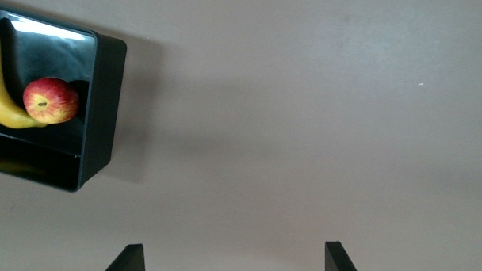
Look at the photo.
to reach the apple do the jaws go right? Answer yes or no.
no
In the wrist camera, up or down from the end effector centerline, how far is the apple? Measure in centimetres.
Estimate: 8.1 cm up.
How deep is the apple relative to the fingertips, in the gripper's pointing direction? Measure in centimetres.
Around 31.4 cm forward.
